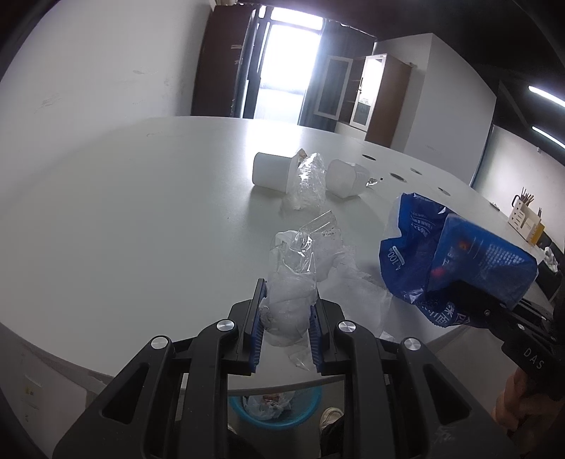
Need depth of the point at (329, 111) from the camera. [mm]
Answer:
2860
Need depth of the point at (131, 341) from the camera. [mm]
Answer:
112
Need depth of the point at (259, 170) from the camera. [mm]
Answer:
312
Need depth of the point at (195, 107) from the camera. [mm]
Answer:
1920
Need depth of the point at (307, 84) from the camera. [mm]
Answer:
2753
